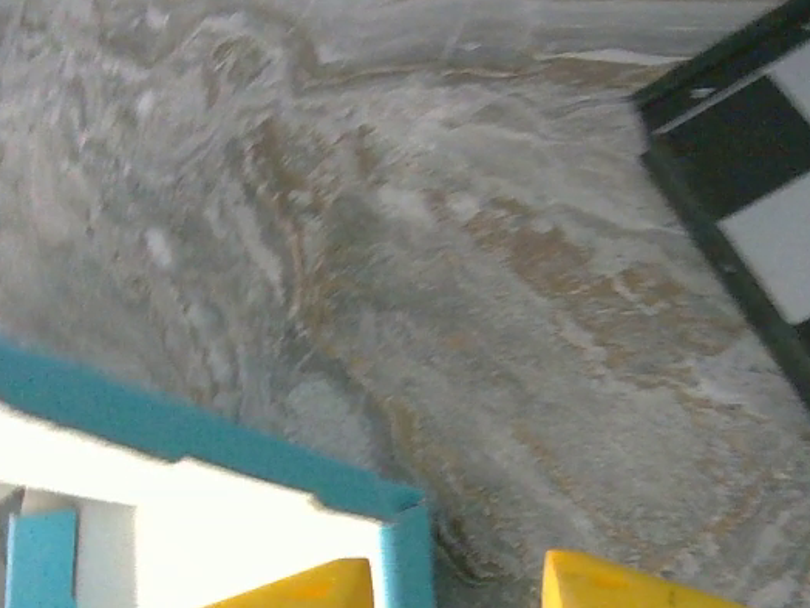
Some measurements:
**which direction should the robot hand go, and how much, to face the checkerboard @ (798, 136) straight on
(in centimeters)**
10.9 centimeters to the right; 5.4 centimeters up.

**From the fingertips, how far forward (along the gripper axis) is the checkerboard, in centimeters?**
13.1 centimeters.

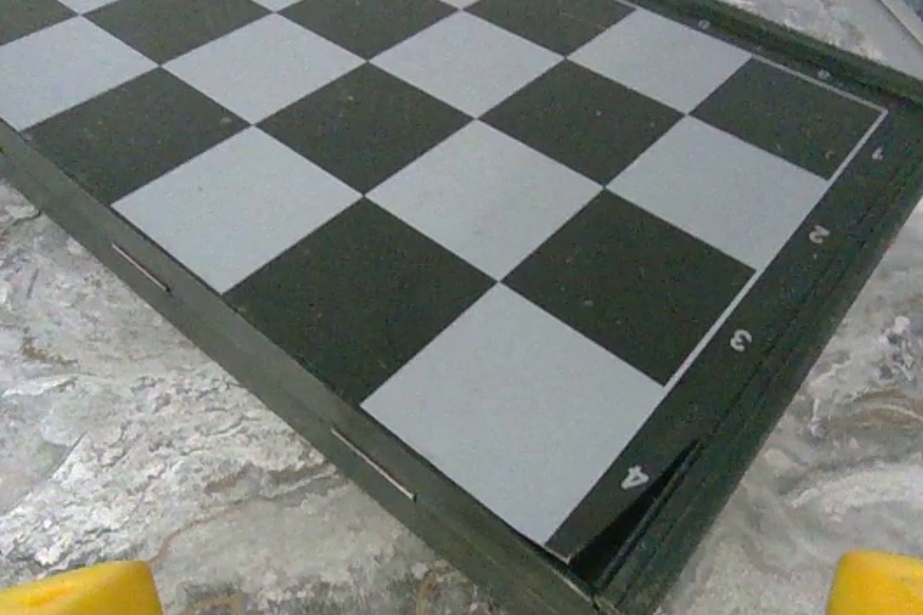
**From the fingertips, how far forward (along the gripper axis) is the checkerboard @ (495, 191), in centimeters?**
8.9 centimeters.

